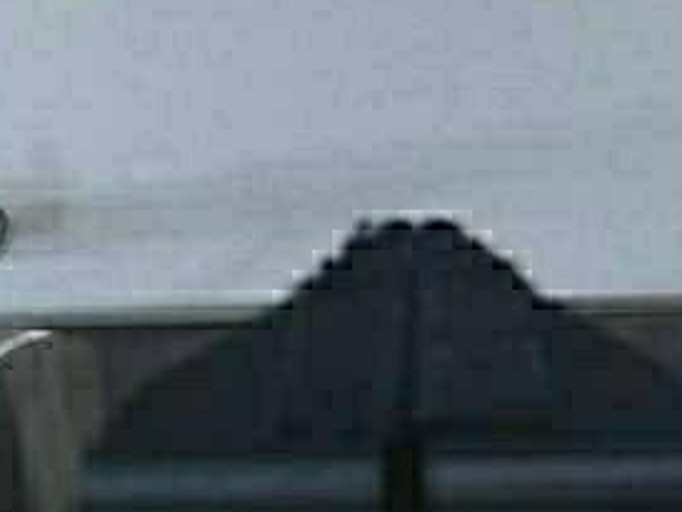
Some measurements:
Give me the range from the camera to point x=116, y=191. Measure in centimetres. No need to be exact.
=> Point x=116, y=191 is at a depth of 78 centimetres.
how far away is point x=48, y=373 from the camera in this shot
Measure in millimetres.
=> From where the picture was taken, point x=48, y=373 is about 678 millimetres away.
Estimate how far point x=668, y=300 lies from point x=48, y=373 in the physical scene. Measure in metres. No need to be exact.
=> The distance of point x=48, y=373 from point x=668, y=300 is about 0.26 metres.
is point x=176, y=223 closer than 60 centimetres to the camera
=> No.
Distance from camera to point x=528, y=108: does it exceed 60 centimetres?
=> Yes.
